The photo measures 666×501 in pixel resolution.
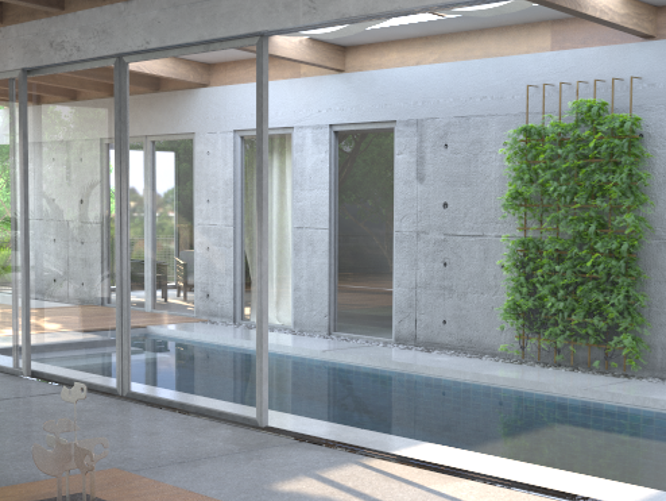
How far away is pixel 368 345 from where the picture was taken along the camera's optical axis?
13.2 meters

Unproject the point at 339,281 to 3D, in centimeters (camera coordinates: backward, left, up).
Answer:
(-1410, -7, -37)

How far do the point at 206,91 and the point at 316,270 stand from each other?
568cm

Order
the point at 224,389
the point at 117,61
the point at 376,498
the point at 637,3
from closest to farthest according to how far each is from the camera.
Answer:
1. the point at 376,498
2. the point at 224,389
3. the point at 117,61
4. the point at 637,3

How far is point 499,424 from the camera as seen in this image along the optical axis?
8.90 metres

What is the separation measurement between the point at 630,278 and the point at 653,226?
1.72ft

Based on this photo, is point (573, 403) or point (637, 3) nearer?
point (573, 403)

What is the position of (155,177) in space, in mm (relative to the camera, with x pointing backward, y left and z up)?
(-9368, 1370, 561)

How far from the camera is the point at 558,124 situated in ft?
37.1

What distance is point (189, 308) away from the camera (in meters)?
9.07

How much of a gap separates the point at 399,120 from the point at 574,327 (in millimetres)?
3311

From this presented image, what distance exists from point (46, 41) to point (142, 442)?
13.1ft

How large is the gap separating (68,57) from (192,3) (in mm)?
1789

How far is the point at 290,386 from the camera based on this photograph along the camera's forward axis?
10.7 meters

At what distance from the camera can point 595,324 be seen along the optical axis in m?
11.0

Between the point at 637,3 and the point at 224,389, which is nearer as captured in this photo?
the point at 224,389

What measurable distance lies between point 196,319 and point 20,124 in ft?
9.69

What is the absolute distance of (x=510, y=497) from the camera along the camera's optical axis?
21.1 feet

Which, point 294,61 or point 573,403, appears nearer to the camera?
point 573,403

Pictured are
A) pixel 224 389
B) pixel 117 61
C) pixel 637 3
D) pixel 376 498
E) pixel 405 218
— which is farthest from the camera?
pixel 405 218

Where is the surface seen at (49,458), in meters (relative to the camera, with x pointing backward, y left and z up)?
(-4.78, 1.12, -0.83)

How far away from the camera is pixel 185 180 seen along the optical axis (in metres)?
9.07

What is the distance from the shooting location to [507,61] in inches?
473
